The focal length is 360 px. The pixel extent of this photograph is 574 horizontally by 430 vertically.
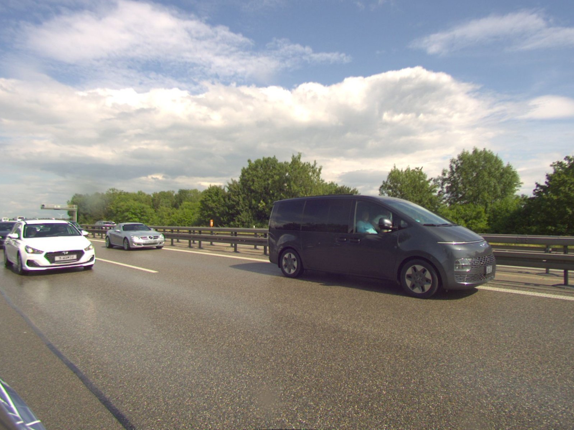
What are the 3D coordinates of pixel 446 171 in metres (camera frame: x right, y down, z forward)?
(17.25, -4.63, 38.78)

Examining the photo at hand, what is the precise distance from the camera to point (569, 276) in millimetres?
8902

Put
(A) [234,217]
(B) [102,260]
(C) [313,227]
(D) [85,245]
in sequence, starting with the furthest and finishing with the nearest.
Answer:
(A) [234,217], (B) [102,260], (D) [85,245], (C) [313,227]

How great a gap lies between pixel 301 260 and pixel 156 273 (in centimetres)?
417

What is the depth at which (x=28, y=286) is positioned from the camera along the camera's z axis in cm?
792

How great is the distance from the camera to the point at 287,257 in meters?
8.82

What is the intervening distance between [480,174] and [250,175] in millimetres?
31506

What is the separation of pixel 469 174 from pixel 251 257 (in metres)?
30.1

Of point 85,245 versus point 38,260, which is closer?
point 38,260

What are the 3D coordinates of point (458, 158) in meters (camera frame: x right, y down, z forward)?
(17.56, -5.68, 36.63)

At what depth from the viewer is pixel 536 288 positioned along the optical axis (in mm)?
7202

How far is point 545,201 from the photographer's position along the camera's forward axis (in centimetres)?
2705

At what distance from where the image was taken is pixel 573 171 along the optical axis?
26.8 m

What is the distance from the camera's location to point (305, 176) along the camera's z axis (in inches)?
1894

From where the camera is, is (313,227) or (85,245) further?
(85,245)

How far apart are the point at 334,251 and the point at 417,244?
1.82 meters

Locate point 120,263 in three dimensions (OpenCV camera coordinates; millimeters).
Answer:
(-5706, 1603, 12283)

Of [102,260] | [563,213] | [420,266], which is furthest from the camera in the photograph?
[563,213]

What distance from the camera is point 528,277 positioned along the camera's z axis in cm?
885

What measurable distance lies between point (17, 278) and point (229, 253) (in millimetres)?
7538

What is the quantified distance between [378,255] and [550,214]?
28488 millimetres

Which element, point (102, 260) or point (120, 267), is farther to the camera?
point (102, 260)

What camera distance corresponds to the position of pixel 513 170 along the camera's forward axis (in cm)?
3469
